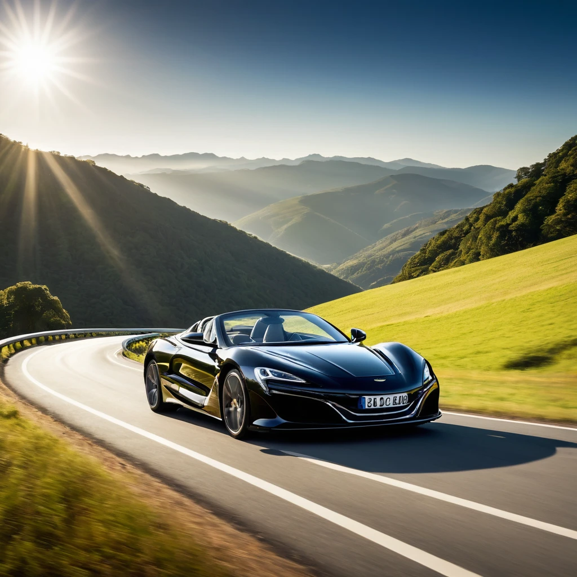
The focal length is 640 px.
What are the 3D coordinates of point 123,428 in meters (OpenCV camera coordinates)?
(-2.01, 1.71, 7.83)

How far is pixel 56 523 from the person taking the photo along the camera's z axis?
342 cm

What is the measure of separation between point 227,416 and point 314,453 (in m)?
1.30

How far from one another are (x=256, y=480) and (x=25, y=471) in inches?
68.6

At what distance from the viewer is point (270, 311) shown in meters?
7.92

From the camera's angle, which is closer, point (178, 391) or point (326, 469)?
point (326, 469)

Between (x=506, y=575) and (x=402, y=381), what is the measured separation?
10.8 ft

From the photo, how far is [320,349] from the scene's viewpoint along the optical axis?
709 cm

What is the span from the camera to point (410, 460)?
5645 millimetres

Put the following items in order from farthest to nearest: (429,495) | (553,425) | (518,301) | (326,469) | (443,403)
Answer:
(518,301), (443,403), (553,425), (326,469), (429,495)

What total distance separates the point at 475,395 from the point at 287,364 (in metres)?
5.11

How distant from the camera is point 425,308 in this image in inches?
1401

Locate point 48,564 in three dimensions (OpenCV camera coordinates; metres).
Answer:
(-1.08, 1.24, 2.90)

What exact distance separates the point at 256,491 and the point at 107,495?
1175 millimetres

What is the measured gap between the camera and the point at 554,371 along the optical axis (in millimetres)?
14102

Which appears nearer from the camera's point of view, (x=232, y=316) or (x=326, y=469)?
(x=326, y=469)

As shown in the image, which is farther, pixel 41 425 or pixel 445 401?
pixel 445 401

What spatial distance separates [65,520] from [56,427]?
15.3ft

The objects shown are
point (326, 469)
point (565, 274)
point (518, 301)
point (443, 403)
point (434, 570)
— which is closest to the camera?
point (434, 570)

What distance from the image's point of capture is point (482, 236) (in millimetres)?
71438

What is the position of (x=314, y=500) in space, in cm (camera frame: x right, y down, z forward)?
(18, 150, 456)

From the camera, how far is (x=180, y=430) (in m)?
7.54

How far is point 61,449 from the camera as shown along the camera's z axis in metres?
5.49
